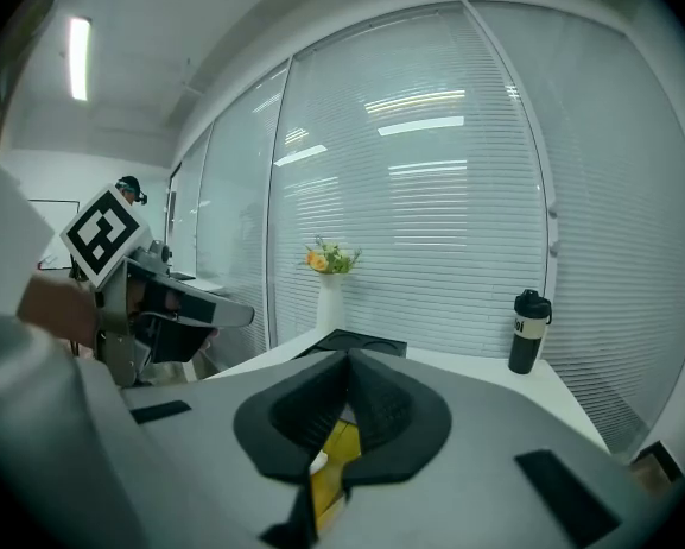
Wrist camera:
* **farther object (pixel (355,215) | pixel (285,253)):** pixel (285,253)
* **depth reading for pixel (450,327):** 0.482 m
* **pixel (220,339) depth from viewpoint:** 1.294 m
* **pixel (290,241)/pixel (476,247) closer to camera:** pixel (476,247)
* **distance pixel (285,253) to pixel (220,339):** 1.091 m
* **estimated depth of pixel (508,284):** 0.388 m
